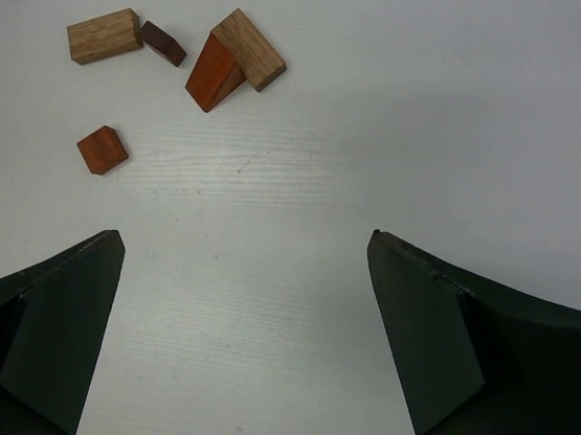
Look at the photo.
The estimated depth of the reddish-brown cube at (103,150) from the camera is 32.5 centimetres.
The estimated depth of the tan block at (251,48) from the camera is 30.9 centimetres.
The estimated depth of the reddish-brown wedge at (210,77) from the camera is 30.4 centimetres.
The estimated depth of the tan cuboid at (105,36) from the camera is 33.1 centimetres.
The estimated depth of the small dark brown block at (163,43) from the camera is 30.6 centimetres.
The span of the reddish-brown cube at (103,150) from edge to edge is 3.3 centimetres.
